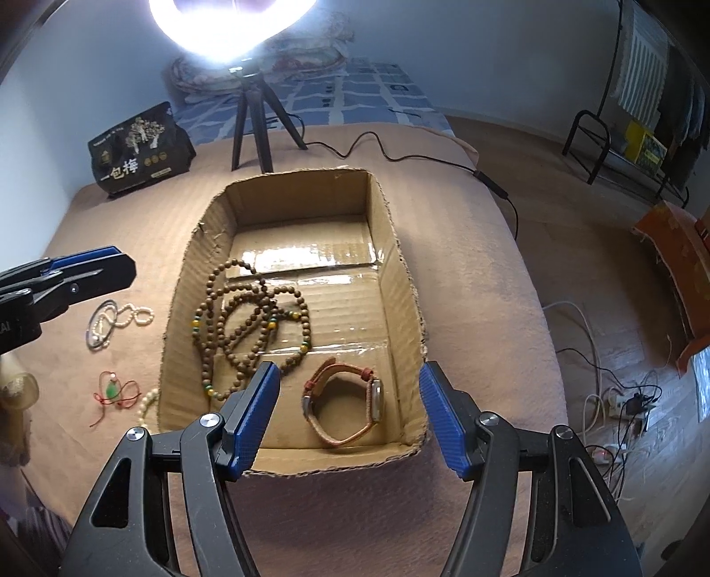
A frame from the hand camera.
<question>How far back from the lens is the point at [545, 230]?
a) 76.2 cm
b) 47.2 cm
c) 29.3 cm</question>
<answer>a)</answer>
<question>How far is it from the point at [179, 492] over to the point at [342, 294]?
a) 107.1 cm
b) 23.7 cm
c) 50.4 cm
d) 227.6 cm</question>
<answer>b)</answer>
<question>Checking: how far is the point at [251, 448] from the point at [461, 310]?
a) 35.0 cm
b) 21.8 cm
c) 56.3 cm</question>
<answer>b)</answer>
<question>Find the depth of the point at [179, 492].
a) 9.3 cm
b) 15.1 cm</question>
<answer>b)</answer>
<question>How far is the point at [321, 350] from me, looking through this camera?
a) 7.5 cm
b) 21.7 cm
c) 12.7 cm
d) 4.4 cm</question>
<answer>b)</answer>
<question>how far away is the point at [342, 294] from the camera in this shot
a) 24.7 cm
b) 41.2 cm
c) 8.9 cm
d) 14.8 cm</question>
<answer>a)</answer>
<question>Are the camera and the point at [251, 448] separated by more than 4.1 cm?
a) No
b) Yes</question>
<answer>b)</answer>
